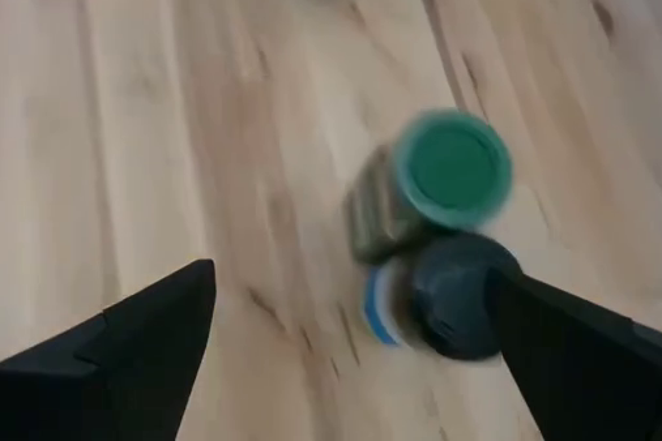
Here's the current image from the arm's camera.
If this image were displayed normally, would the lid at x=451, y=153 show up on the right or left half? right
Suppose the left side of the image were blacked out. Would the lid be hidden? no
